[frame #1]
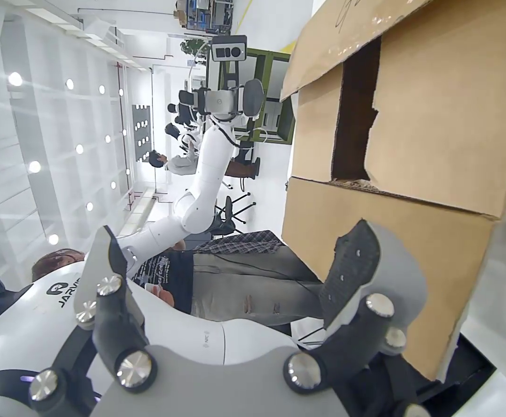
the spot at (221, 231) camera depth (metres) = 3.58
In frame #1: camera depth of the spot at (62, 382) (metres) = 0.05
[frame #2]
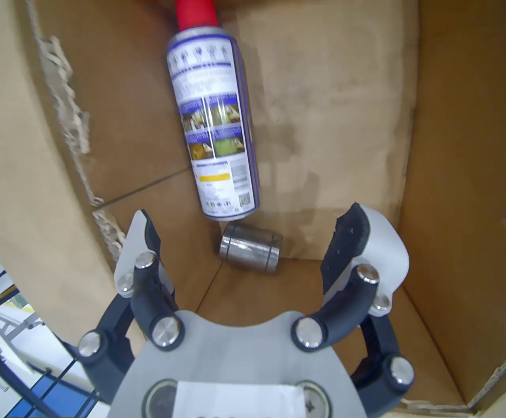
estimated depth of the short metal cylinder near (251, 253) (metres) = 0.21
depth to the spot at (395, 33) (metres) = 0.14
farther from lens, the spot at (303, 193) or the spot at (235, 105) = spot at (303, 193)
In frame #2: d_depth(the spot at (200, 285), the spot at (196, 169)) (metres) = 0.03
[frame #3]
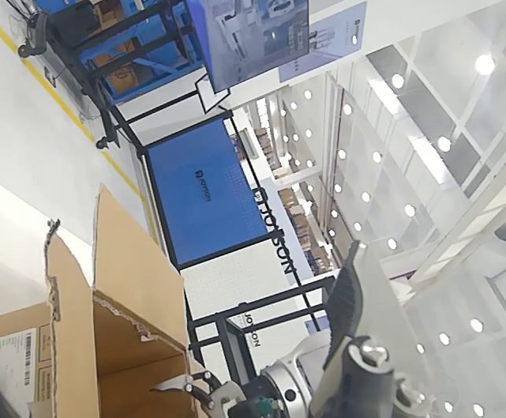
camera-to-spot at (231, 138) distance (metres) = 4.03
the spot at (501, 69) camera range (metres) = 4.59
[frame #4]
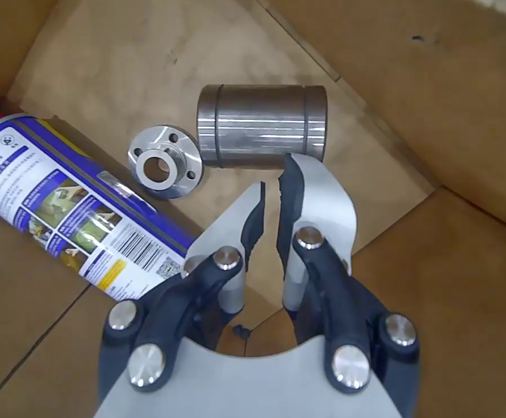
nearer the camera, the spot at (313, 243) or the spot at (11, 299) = spot at (313, 243)
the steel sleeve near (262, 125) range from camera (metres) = 0.13
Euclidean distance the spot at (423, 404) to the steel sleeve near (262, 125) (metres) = 0.15
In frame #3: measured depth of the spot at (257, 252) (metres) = 3.48
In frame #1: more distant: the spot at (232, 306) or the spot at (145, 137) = spot at (145, 137)
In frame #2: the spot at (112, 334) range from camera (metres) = 0.07
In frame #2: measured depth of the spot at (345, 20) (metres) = 0.15
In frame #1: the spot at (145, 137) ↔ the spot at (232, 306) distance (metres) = 6.45
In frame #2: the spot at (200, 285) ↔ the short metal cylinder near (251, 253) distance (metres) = 0.07
